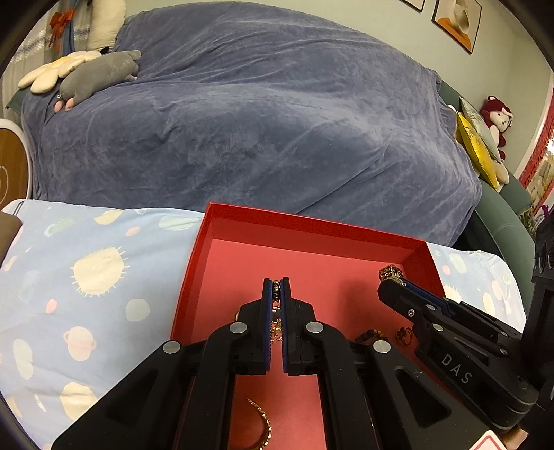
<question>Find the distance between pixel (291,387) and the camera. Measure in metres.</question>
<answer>roughly 0.139 m</answer>
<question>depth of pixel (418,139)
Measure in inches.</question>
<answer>roughly 28.7 in</answer>
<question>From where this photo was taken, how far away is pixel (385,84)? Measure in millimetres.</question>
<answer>roughly 825 mm</answer>
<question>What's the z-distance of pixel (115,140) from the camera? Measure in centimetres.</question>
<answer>roughly 49.6 cm</answer>
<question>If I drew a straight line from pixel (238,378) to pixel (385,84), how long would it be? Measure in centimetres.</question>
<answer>roughly 127.3 cm</answer>
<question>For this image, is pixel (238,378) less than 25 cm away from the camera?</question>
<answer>yes</answer>
